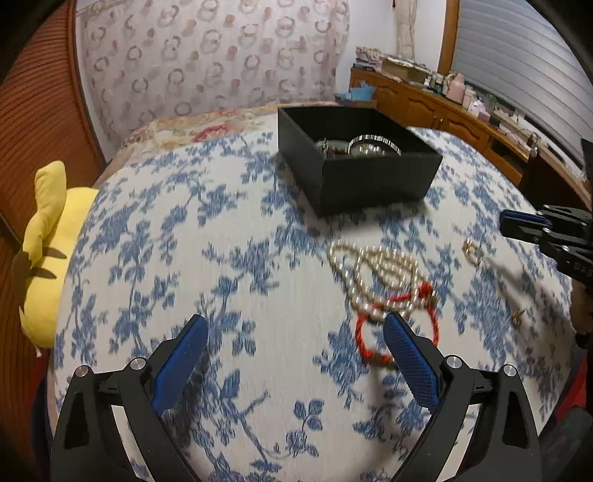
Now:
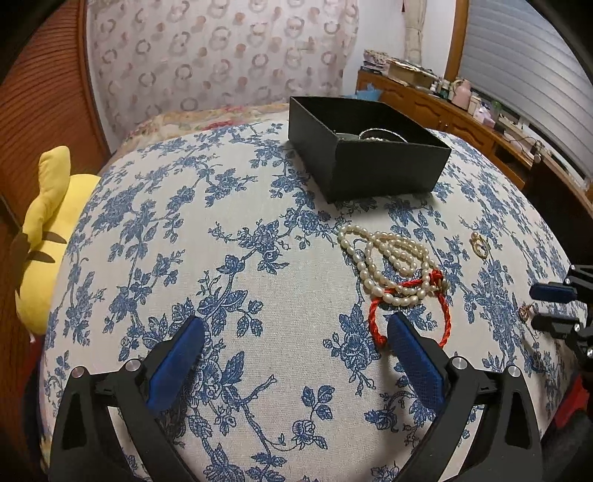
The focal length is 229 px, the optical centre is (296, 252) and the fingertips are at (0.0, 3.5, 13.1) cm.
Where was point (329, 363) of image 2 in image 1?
[318, 379]
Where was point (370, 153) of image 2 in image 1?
[357, 169]
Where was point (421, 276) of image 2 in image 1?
[410, 290]
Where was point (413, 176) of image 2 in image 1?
[404, 186]
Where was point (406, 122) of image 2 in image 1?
[397, 130]
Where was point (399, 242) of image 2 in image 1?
[389, 256]
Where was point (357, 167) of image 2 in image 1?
[345, 183]
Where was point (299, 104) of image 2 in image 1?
[287, 117]
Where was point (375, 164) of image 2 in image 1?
[364, 178]
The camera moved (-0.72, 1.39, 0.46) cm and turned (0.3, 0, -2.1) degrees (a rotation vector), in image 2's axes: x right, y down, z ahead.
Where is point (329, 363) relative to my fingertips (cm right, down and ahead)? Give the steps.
Same point in image 1: (318, 379)
Lens distortion: too large to triangulate
Depth by eye: about 10.8 cm
Right of the camera: about 1.7 cm
Down from the camera: about 5.8 cm
Offset = (right, down, depth) - fingertips = (1.7, 5.8, 10.8) - (0.0, 3.5, 13.1) = (1.7, 2.3, -2.3) cm
If I closed now, would that point be between the fingertips? maybe
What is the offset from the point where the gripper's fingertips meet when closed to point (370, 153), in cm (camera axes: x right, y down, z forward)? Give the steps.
Same point in image 1: (357, 169)
Lens distortion: too large to triangulate
Depth by eye: about 15.1 cm
Right of the camera: about 5.4 cm
Down from the camera: about -7.3 cm
Offset = (right, down, depth) - fingertips = (5.4, -7.3, 15.1) - (0.0, 3.5, 13.1) = (5.4, -10.8, 2.0) cm
If I closed now, would that point be between the fingertips? no
